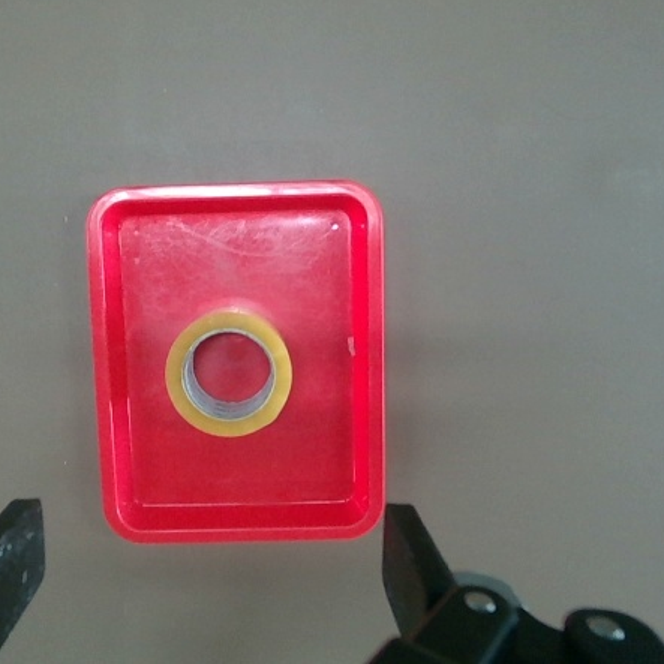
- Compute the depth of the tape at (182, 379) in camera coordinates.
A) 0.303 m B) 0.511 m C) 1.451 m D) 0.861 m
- B
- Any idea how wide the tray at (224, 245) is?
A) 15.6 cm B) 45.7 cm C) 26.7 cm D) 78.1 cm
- C
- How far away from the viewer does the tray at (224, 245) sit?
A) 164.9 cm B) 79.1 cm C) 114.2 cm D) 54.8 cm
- D
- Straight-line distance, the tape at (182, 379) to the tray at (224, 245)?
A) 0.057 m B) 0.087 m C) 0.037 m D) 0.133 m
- D
